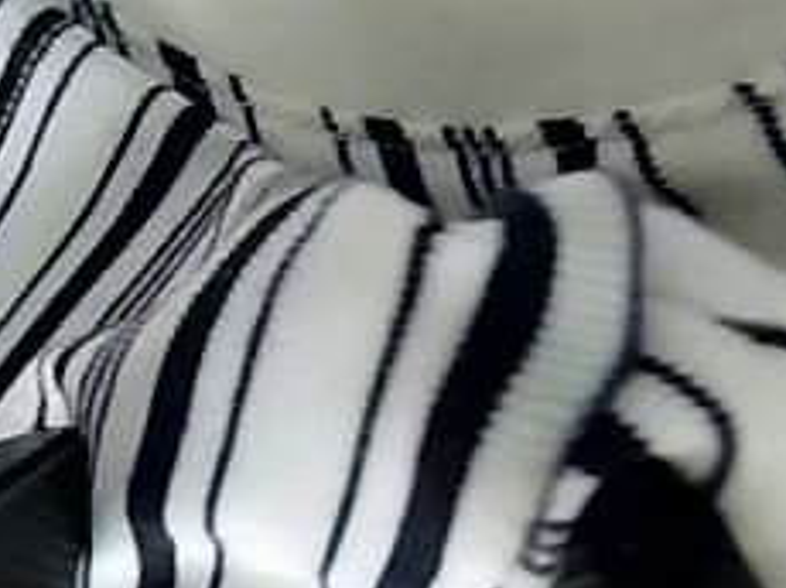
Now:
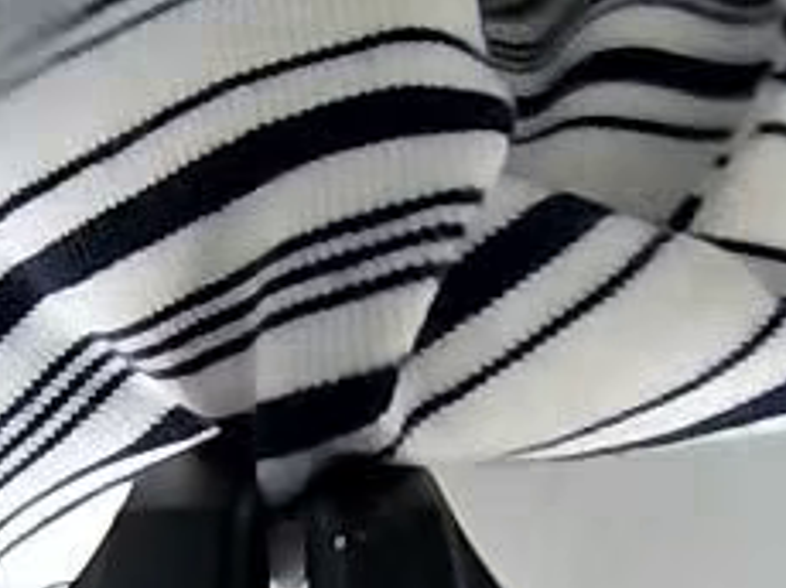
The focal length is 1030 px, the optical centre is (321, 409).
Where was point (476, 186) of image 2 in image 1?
moved
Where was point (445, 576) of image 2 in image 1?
on the gripper
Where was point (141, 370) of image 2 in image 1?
moved
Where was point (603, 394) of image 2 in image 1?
moved
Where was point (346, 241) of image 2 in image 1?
moved
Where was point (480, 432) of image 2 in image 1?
moved
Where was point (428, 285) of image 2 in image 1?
moved
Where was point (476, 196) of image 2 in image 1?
moved
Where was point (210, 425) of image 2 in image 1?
moved
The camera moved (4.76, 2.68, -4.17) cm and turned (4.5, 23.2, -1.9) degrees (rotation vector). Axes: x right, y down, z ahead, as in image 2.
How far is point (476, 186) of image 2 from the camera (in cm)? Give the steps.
Same point in image 1: it moved, so can't triangulate
Estimated depth ≈ 9.0 cm
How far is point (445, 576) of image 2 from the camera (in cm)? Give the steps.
Same point in image 1: it moves with the camera, so can't triangulate
Estimated depth ≈ 7.3 cm
